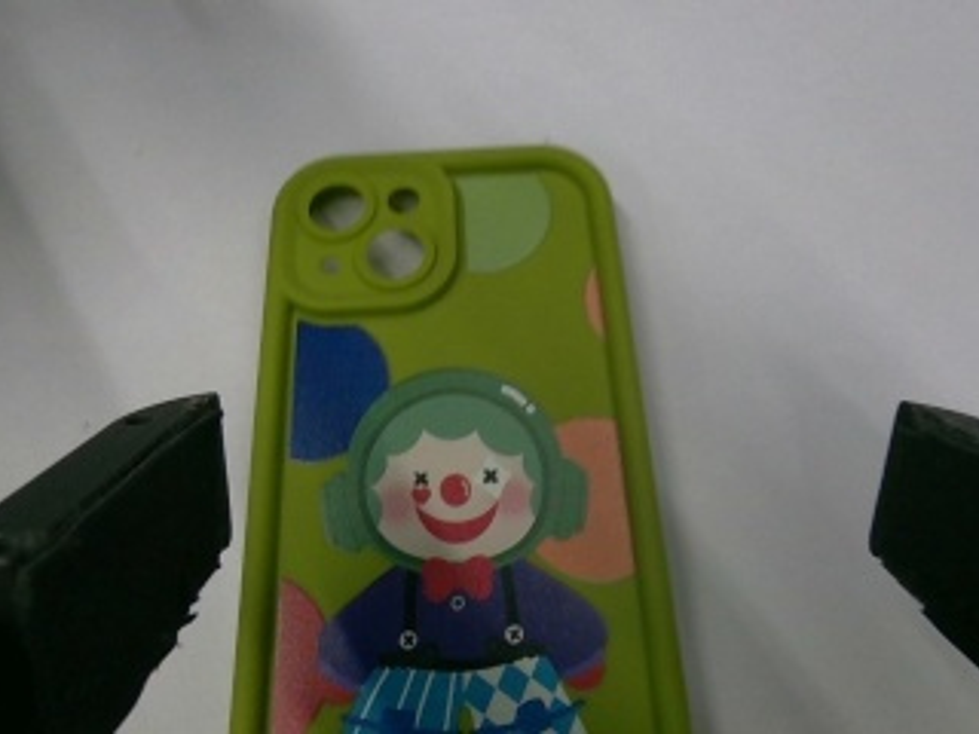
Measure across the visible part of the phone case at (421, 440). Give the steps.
Physical size: about 7.5 cm
Edge pixels: (255, 440), (647, 440)
Size in the image = 647 - 255 = 392 px
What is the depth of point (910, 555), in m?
0.08
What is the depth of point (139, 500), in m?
0.07
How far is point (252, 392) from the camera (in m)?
0.14
